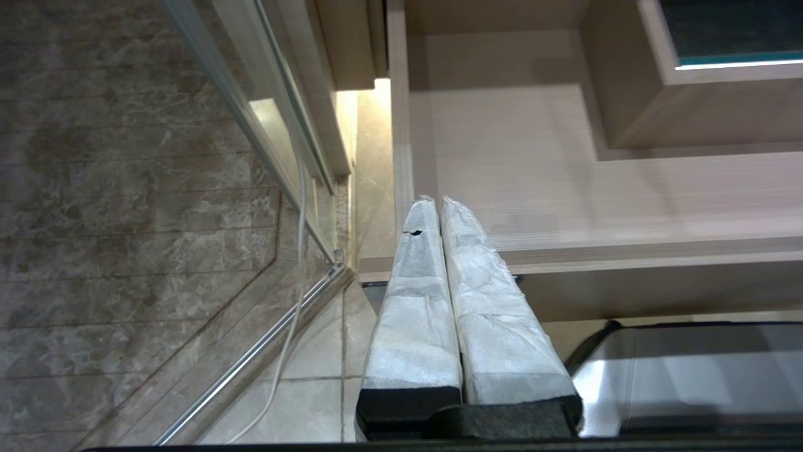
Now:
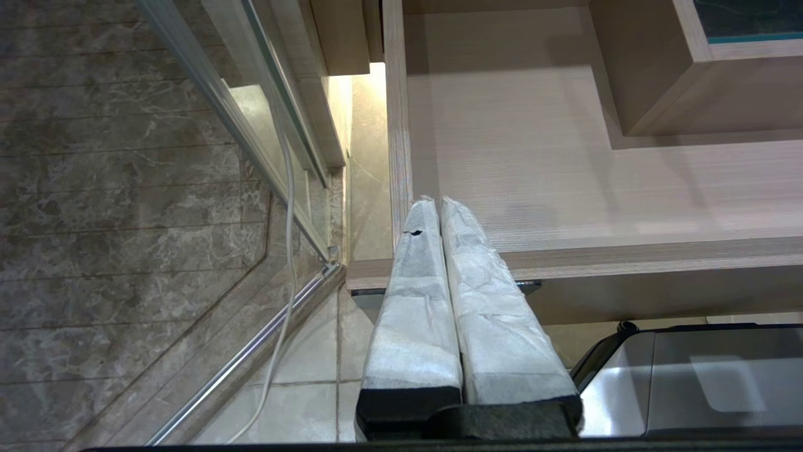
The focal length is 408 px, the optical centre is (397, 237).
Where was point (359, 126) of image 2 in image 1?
[363, 136]
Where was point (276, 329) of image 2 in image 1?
[285, 327]
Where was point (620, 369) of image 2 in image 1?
[603, 361]
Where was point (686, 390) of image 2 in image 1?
[663, 380]
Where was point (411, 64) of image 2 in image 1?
[414, 82]
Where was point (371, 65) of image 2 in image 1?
[376, 81]
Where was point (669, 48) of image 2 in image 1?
[645, 71]
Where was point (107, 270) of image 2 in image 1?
[126, 271]
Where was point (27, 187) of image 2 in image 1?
[50, 193]
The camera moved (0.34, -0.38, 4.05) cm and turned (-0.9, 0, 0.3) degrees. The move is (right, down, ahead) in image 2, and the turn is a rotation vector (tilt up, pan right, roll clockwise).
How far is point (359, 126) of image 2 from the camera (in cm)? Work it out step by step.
Match in image 1: (363, 136)
Lens distortion: small
Without the rotation = (363, 136) rotated by (0.9, 0, -0.3) degrees = (362, 129)
Disparity in x = 362 - 359 = 3 px, too small to triangulate
Depth by eye: about 79.7 cm
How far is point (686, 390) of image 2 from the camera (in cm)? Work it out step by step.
Match in image 1: (663, 380)
Lens distortion: small
Without the rotation = (663, 380) rotated by (0.9, 0, -0.3) degrees = (662, 371)
Disparity in x = 662 - 686 = -24 px
Pixels from centre = 662 - 397 = 265 px
Depth = (focal length * move right - pixels from centre * move ahead) / disparity = (408 * 0.34 - 265 * 4.05) / (-24) = (138.72 - 1073.25) / (-24) = -934.53 / (-24) = 38.9 cm
